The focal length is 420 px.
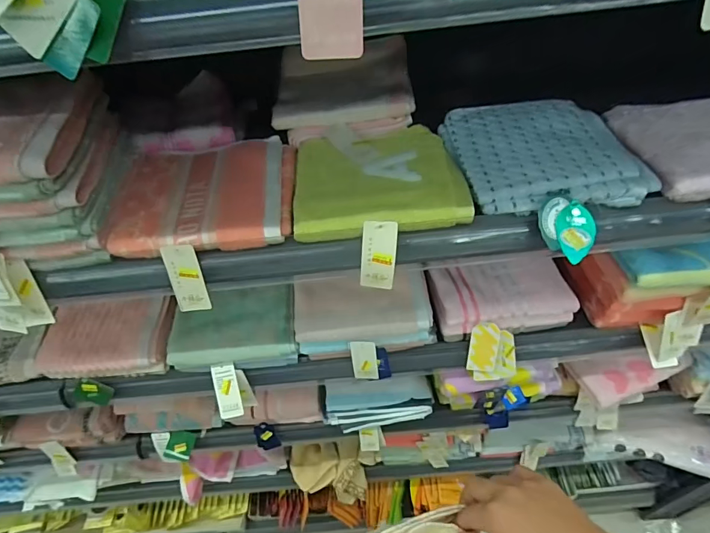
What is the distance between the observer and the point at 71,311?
0.68m

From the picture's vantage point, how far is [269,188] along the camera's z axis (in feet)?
1.55

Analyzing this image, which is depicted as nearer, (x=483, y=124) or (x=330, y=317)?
(x=483, y=124)

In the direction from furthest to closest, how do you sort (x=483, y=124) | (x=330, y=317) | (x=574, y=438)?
(x=574, y=438) > (x=330, y=317) > (x=483, y=124)

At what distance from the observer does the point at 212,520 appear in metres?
1.24

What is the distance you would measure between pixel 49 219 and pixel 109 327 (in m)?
0.30

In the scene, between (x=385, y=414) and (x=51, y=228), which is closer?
(x=51, y=228)

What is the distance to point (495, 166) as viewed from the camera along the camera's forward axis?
465mm

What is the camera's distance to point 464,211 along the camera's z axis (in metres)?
0.42

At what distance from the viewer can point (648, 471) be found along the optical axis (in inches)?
46.59

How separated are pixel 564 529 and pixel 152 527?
131.5 cm

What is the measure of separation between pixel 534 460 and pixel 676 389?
37.4cm

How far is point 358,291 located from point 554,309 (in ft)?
0.90

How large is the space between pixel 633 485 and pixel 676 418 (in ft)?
1.08

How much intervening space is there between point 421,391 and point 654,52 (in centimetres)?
71.6

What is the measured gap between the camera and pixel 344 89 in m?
0.56

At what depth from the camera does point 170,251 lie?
0.43 metres

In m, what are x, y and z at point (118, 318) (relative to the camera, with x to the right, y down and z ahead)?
(-0.375, 0.082, 0.658)

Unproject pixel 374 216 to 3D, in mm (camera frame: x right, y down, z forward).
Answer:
(20, -51, 428)

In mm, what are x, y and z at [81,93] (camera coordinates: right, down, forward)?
(-272, -172, 413)

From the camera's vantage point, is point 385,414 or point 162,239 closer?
point 162,239

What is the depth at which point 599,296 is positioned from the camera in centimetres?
59.4

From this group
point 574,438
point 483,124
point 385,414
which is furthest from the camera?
point 574,438
